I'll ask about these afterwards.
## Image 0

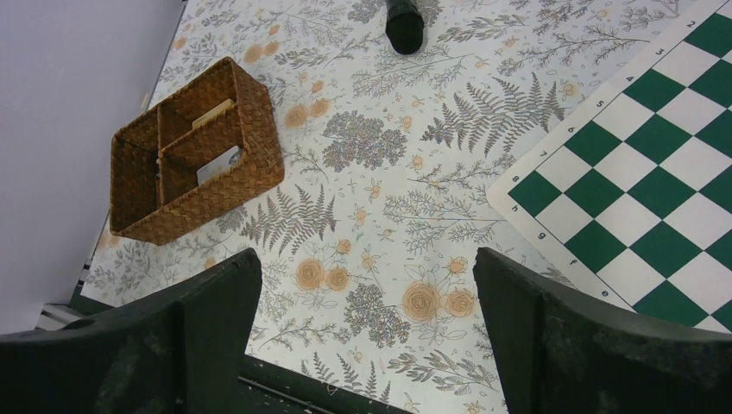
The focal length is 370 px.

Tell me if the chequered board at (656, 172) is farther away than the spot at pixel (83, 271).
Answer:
Nope.
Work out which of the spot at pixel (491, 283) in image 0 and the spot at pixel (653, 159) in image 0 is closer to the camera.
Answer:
The spot at pixel (491, 283) in image 0.
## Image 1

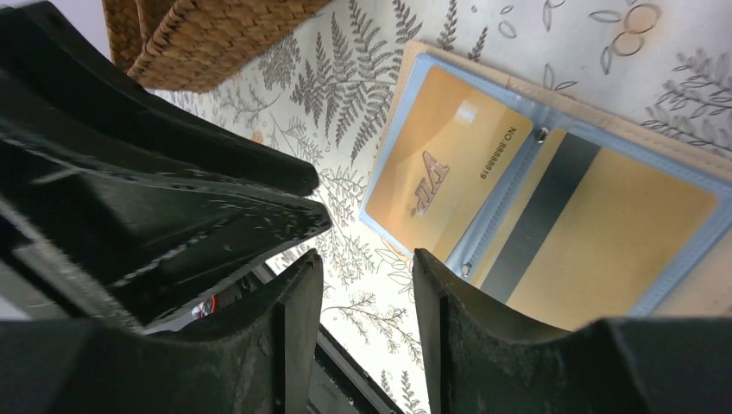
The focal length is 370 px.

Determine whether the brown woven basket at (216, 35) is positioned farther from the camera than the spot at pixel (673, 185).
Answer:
Yep.
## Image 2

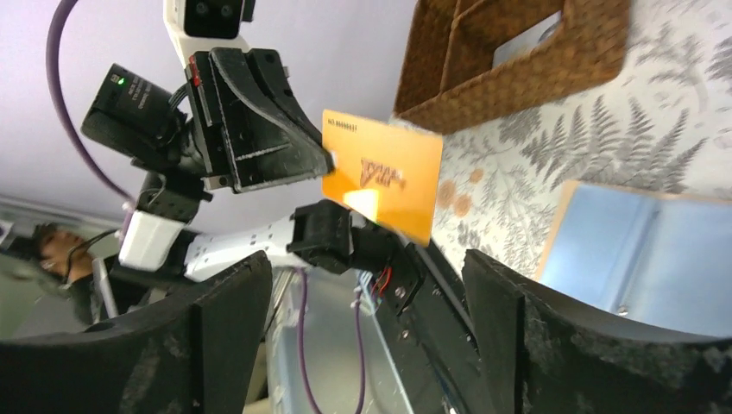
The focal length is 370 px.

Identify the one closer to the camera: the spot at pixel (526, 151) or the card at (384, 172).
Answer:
The card at (384, 172).
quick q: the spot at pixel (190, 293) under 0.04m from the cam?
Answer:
Nope.
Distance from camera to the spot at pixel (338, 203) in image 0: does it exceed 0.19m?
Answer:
Yep.
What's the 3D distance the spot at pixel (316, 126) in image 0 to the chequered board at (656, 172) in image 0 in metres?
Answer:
0.397m.
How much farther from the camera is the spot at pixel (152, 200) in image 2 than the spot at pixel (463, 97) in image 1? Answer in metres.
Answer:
0.201m.
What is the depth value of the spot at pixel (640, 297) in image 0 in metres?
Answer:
0.317m.
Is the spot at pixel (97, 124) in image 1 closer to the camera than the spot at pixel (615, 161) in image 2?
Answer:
Yep.
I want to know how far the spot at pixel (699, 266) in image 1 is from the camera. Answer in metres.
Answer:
0.120m.
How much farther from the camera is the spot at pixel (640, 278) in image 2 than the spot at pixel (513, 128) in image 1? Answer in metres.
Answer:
0.103m.
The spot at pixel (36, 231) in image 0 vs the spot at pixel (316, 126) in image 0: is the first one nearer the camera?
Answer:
Nope.
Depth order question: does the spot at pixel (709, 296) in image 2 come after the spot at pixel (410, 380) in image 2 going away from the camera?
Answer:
Nope.
